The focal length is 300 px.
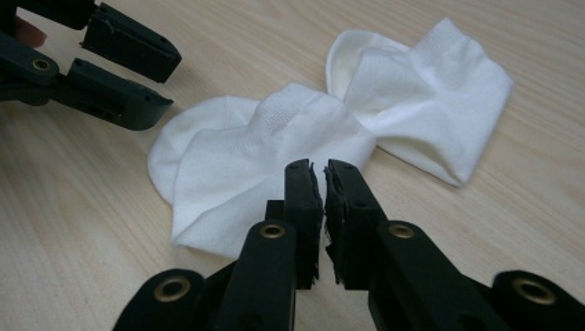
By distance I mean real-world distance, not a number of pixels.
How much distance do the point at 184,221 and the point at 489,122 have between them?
0.520ft

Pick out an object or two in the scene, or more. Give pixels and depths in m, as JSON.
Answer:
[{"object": "white sock", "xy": [228, 179], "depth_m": 0.132}]

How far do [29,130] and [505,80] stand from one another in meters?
0.263

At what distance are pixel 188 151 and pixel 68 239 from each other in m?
0.065

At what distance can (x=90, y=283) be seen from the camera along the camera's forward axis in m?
0.123

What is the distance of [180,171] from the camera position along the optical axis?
0.135 m

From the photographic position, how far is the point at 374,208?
0.226ft

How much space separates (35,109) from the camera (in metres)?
0.168

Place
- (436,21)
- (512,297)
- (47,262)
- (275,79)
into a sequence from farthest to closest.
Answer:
(436,21) > (275,79) > (47,262) > (512,297)

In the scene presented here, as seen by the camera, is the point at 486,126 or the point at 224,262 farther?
the point at 486,126

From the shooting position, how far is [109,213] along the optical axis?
13.9cm

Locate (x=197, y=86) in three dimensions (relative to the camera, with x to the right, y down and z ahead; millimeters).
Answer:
(-56, -48, 180)

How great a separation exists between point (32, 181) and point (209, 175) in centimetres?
9.1

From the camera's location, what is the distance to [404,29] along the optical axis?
0.693 feet

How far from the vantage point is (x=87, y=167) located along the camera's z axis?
0.150 meters

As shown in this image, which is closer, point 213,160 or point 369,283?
point 369,283

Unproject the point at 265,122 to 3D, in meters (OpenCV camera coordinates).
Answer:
(-0.012, -0.019, 0.135)

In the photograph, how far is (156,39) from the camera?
14.8cm
